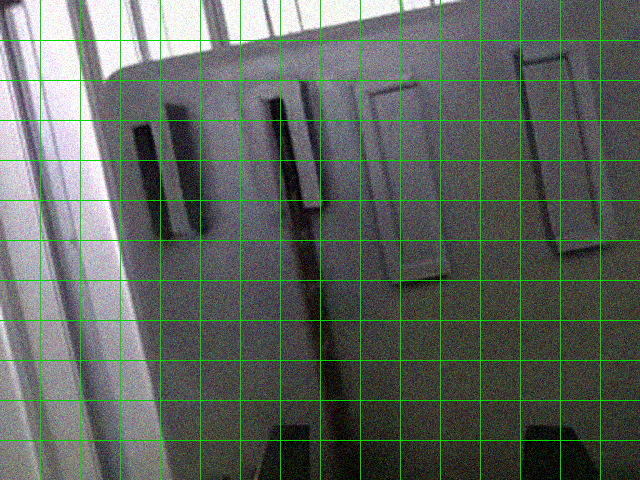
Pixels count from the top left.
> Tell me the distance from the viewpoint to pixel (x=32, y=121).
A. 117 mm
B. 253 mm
B.
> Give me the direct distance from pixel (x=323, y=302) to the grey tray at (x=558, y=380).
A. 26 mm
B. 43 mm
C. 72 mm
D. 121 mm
C.
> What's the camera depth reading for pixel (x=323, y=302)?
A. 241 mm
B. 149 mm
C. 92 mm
A.
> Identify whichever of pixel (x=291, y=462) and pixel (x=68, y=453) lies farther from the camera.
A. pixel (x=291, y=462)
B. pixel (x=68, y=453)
B.
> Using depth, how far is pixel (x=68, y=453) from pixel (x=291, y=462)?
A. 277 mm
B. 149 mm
B.
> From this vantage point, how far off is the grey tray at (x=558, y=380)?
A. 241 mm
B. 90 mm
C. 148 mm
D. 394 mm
A.
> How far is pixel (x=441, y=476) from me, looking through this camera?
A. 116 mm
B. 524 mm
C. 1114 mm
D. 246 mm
D.
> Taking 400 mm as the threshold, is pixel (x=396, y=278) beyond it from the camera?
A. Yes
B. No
B.
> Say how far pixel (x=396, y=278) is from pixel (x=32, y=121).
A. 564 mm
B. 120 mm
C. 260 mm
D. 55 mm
B.
